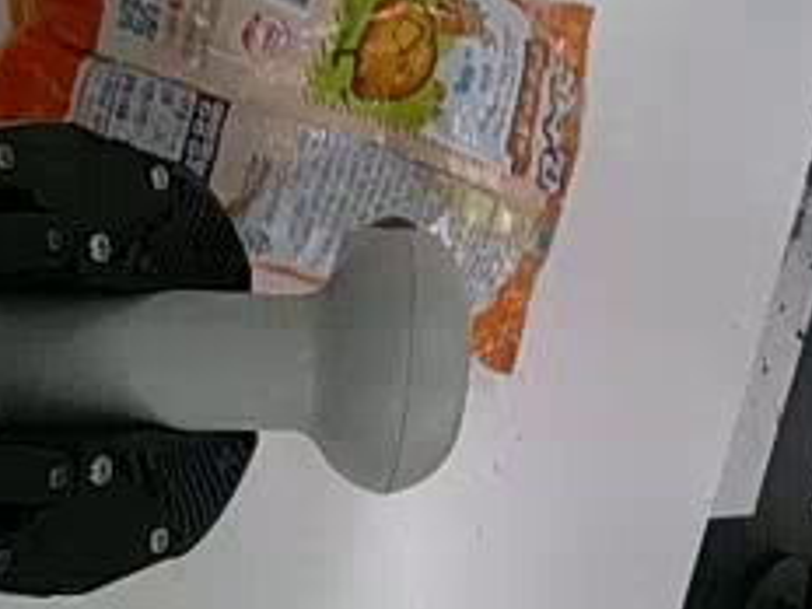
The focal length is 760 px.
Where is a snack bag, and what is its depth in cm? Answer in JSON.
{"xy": [323, 68], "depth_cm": 24.2}
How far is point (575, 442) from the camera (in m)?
0.452
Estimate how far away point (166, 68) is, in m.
0.220
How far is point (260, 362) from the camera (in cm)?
18.4
